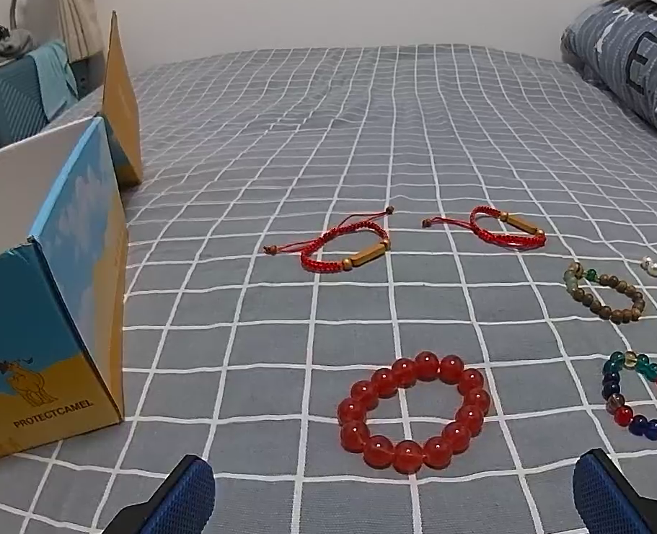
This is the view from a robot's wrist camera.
Comparing how far pixel (x=162, y=320) and pixel (x=544, y=102) are from the camera, the nearer is pixel (x=162, y=320).
Along the camera's viewing axis, pixel (x=632, y=60) is 28.9in out.
The estimated depth of pixel (x=535, y=206) from the camera is 15.7in.
Judging by eye, pixel (x=137, y=147) is 20.9in from the camera.
Pixel (x=130, y=263) lies at roughly 14.0in from the camera.
